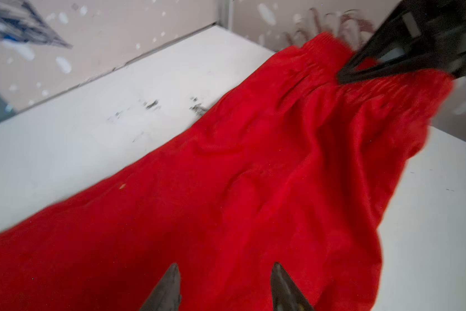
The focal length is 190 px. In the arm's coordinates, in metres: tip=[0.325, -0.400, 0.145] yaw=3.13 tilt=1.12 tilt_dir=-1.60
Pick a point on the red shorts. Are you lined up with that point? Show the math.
Red shorts: pixel (246, 188)
Spot straight below the gripper: (216, 294)
Error right in the picture ≈ 0.038 m
Error up in the picture ≈ 0.107 m
Picture right, in the arm's axes = (cos(yaw), sin(yaw)) = (cos(3.13), sin(3.13)) = (-1.000, 0.012)
Picture up, in the arm's axes = (-sin(yaw), cos(yaw)) = (-0.012, -1.000)
Move = error right × picture right + error up × picture up = 0.038 × (-1.000, 0.012) + 0.107 × (-0.012, -1.000) = (-0.039, -0.107) m
Goal = tip + move = (0.325, -0.400) + (-0.039, -0.107) = (0.286, -0.507) m
Length of the move = √((-0.039)² + (-0.107)²) = 0.114 m
Lined up (within 0.02 m)? 0.114 ≥ 0.02, so no
